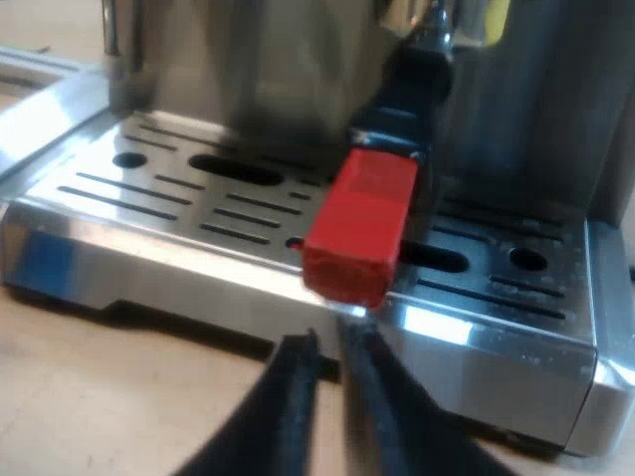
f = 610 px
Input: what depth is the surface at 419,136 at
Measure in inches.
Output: 7.2 inches, roughly.
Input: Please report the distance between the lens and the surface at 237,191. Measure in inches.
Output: 13.3 inches or so.
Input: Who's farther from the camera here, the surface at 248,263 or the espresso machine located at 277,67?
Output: The espresso machine located at 277,67, I'd say.
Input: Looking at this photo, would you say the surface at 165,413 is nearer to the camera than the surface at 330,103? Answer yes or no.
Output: yes
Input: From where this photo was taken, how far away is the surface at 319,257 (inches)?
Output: 5.9 inches from the camera.
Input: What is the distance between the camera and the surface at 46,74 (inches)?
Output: About 19.8 inches.
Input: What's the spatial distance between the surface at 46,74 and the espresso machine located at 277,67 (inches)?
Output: Roughly 9.7 inches.
